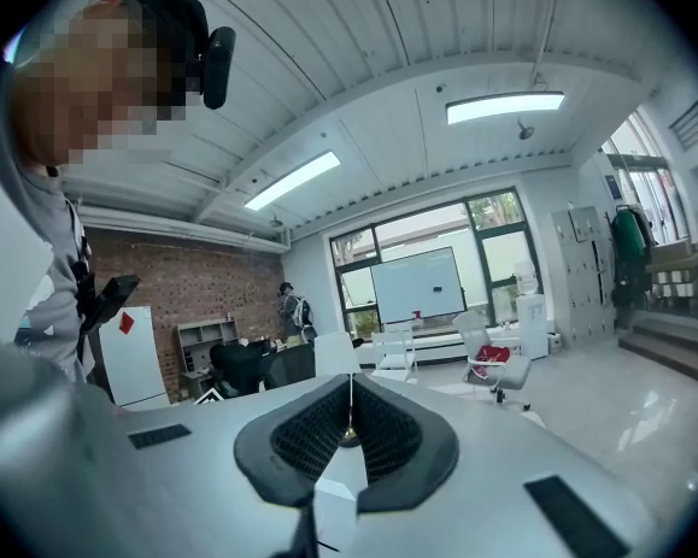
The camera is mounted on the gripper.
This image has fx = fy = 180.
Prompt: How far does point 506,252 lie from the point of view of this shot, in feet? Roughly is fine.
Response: 8 ft.

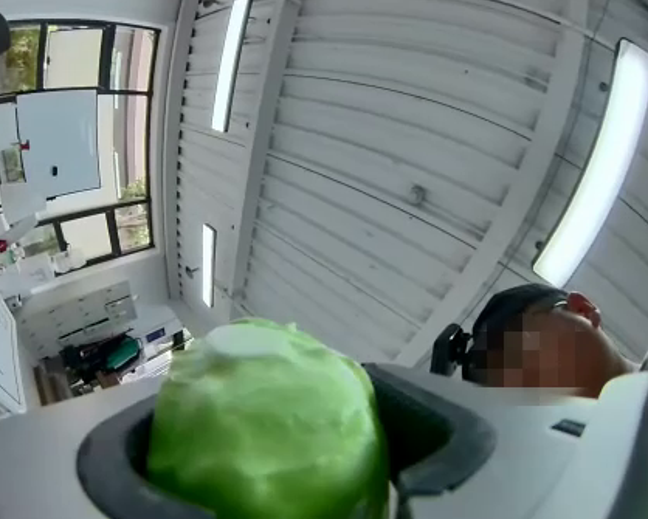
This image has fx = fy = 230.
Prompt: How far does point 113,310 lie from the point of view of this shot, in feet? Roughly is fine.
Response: 9 ft.

